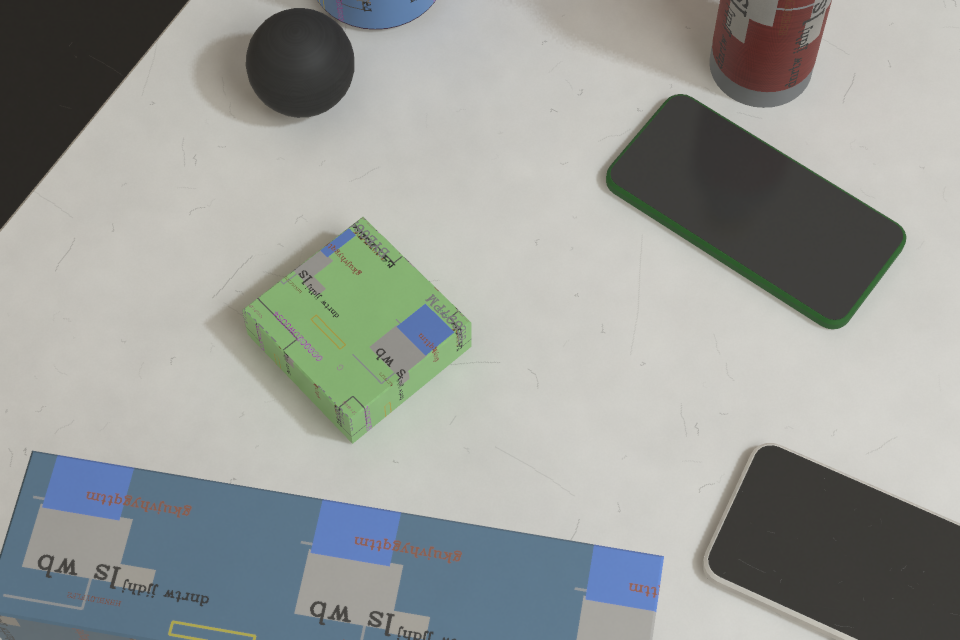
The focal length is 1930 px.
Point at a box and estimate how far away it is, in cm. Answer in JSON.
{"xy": [358, 329], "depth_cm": 94.0}
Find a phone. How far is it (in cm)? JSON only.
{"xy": [756, 210], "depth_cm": 99.3}
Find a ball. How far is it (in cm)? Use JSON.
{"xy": [300, 62], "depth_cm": 98.2}
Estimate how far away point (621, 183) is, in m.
1.000
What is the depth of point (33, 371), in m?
0.961
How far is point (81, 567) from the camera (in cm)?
58.5
